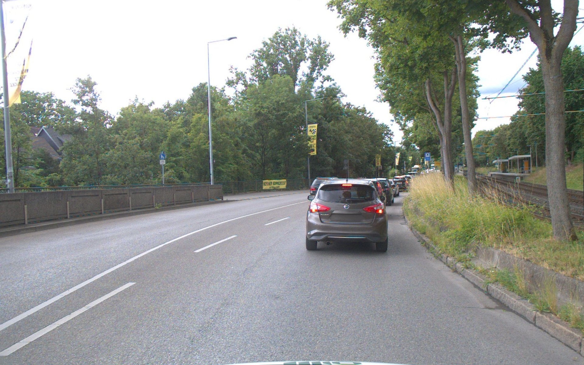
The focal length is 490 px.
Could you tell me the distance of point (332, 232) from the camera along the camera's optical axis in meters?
10.0

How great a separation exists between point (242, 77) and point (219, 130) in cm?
2793

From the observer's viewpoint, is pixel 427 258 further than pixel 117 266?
Yes

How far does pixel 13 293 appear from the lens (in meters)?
6.62

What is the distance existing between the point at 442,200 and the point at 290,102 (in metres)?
51.3

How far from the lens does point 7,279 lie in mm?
7546

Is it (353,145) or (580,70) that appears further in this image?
(353,145)

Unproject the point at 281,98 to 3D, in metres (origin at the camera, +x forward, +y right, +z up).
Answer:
(63.01, -1.91, 9.97)

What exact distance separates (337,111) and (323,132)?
14958 mm

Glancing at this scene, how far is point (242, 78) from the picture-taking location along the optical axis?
77.1 m

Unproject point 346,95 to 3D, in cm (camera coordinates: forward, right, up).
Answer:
(7657, 771, 1247)

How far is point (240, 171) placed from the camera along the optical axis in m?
48.8

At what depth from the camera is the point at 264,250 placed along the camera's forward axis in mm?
10676

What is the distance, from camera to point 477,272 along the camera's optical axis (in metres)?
7.45

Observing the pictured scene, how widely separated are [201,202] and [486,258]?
67.7ft

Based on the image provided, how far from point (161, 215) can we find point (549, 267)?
16.1 metres

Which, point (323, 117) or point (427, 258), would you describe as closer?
point (427, 258)

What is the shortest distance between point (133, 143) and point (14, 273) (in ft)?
96.0

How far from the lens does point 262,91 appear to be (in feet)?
213

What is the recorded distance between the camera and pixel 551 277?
6000 mm

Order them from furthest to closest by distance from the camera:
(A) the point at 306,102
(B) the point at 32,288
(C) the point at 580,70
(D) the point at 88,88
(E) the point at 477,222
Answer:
(A) the point at 306,102 → (C) the point at 580,70 → (D) the point at 88,88 → (E) the point at 477,222 → (B) the point at 32,288

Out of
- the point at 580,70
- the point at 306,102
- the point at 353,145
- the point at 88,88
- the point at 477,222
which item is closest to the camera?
the point at 477,222

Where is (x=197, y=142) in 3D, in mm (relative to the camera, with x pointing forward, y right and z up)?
(42768, -8662, 3080)
